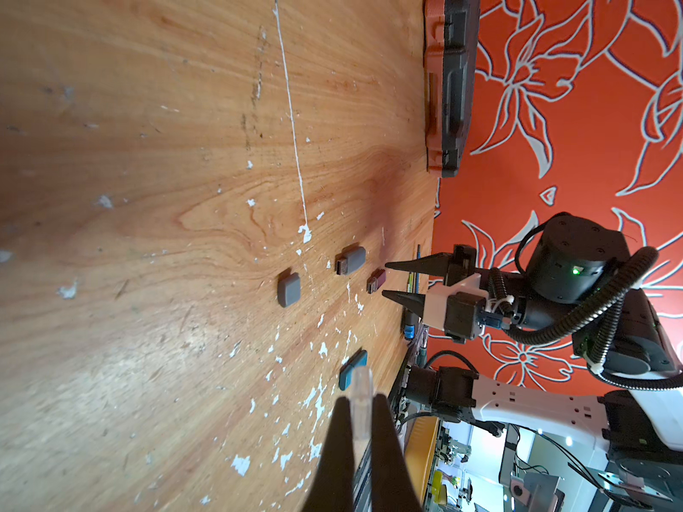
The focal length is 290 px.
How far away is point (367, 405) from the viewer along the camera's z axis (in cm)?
9.0

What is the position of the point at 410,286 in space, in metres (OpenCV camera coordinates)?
(0.130, 0.051, 0.521)

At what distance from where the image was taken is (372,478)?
0.216ft

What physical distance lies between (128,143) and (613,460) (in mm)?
617

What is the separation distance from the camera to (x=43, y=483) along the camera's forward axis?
3.83 inches

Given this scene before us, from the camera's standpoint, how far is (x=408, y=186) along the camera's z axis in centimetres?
42.7

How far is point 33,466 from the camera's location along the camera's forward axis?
9.4 centimetres

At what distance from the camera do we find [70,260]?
0.093 m

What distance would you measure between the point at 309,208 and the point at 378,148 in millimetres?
137

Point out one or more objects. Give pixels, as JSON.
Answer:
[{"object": "clear cover", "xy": [361, 383]}]

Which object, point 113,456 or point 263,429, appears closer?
point 113,456

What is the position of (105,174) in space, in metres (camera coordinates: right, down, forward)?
(-0.075, -0.025, 0.097)

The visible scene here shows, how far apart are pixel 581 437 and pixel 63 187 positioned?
0.604 meters

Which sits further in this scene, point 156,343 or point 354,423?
point 156,343

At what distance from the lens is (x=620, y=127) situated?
0.527 metres

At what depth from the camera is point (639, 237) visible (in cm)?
56.6

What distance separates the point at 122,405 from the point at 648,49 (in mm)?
849

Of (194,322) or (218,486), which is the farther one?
(218,486)
